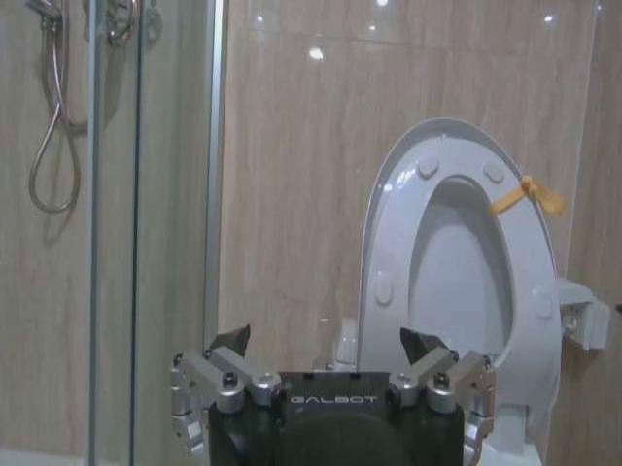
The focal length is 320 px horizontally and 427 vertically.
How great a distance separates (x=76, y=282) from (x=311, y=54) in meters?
0.91

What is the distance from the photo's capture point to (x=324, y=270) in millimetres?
976

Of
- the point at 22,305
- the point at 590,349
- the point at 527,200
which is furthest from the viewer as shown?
the point at 22,305

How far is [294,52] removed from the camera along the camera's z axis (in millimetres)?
979

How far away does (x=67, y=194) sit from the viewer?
3.186 feet

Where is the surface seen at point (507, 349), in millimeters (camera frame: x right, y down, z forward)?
(372, 159, 603)

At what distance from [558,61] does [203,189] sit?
1.11m

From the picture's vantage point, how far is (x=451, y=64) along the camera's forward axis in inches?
37.55

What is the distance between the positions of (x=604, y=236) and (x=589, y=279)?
96 mm

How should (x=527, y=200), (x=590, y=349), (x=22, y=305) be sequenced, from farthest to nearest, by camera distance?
(x=22, y=305)
(x=590, y=349)
(x=527, y=200)

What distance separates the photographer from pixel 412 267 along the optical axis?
675 millimetres

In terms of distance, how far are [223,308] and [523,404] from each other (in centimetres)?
80.7

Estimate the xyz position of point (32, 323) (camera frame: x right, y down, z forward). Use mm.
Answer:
(-890, 203, 1004)

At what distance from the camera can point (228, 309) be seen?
100.7 cm

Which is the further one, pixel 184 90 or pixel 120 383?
pixel 184 90

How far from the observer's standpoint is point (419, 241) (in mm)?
677

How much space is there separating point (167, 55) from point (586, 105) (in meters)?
1.23

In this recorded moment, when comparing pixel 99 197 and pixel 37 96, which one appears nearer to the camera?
pixel 99 197

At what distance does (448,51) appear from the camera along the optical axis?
95.8 cm

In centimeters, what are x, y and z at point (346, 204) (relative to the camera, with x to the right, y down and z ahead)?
(9.9, -7.7, 96.3)

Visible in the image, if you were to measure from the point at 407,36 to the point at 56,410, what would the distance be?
1.41 meters

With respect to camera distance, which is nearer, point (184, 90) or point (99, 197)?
point (99, 197)

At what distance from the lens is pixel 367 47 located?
38.02 inches
